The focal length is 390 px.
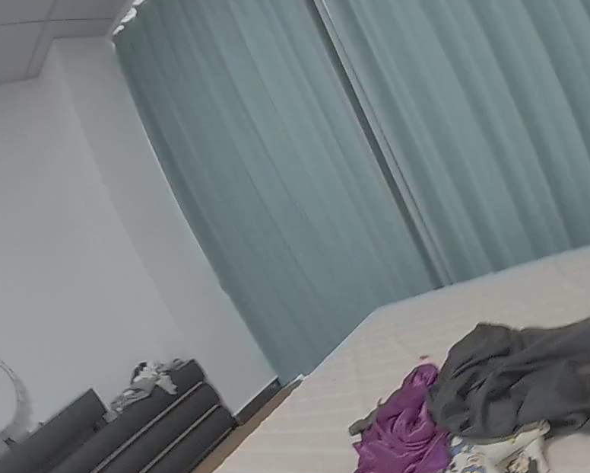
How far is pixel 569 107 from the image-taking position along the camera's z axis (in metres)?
1.279

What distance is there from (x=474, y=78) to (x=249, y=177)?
1.383 metres

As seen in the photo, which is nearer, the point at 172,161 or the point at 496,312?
the point at 496,312

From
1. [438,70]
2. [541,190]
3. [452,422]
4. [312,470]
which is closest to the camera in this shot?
[452,422]

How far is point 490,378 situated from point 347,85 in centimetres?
165.6

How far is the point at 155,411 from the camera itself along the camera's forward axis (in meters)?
2.275

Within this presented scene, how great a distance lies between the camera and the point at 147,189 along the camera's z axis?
2.797 metres

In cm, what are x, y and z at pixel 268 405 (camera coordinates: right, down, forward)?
(-24.4, 117.9, 273.1)

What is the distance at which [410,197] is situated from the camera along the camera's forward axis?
1.798 m

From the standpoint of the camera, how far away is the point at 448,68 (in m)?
1.563

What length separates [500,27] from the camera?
1.383 metres

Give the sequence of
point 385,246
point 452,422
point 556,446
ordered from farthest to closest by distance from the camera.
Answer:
1. point 385,246
2. point 452,422
3. point 556,446

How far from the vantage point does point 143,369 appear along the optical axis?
259.1 cm

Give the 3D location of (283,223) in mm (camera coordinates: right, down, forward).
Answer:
(-65, -75, 2376)

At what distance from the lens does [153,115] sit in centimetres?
284.7

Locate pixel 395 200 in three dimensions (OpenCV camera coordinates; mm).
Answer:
(472, -180, 1875)

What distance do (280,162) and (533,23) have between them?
142.7 centimetres

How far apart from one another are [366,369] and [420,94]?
47.67 inches

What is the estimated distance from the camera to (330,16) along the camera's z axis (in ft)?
6.015

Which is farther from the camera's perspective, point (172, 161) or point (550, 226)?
point (172, 161)

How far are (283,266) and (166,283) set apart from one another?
0.791m

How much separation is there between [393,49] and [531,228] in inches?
39.71

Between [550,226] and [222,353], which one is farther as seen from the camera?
[222,353]
